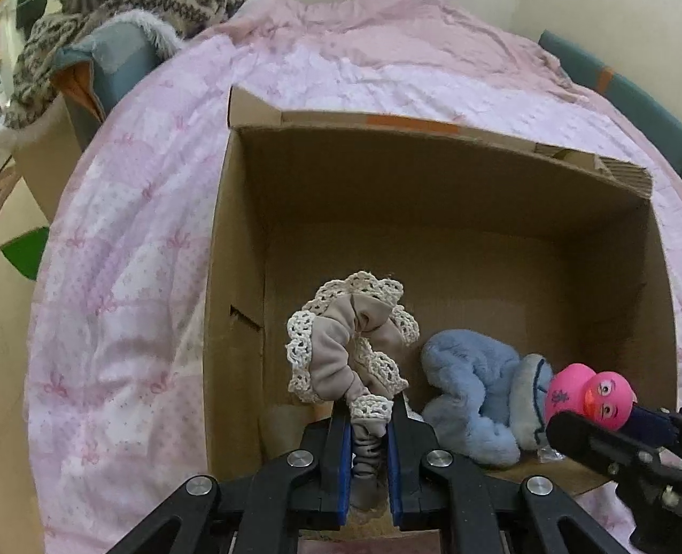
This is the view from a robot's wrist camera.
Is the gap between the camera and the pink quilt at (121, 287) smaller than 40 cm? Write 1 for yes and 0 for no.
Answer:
1
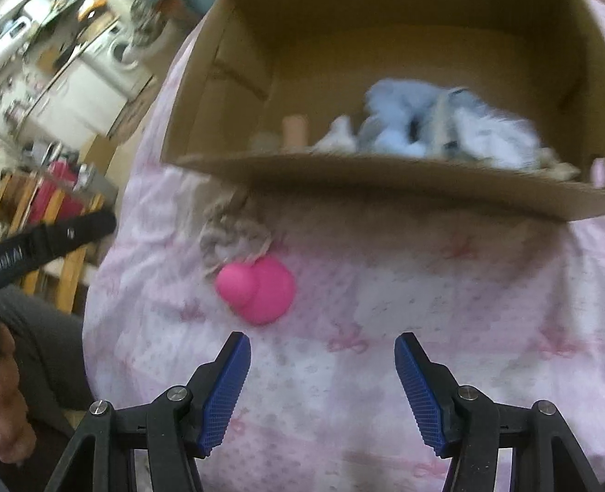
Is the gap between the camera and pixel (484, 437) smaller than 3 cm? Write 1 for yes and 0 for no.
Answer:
0
